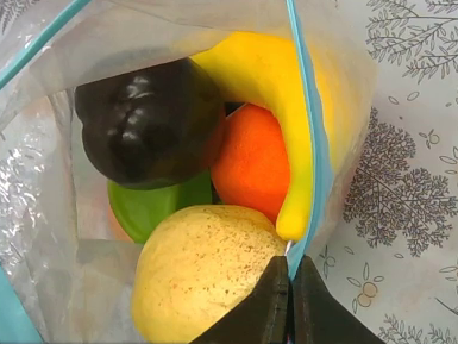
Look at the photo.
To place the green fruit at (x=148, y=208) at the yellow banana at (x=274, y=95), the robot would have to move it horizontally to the right in the image.
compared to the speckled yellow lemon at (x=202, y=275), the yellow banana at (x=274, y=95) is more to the right in this shot.
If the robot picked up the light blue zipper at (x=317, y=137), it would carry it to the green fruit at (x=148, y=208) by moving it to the left in the frame.
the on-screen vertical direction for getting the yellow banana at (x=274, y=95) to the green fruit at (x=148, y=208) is down
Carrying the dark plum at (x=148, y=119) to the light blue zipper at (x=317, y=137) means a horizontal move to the right in the frame.
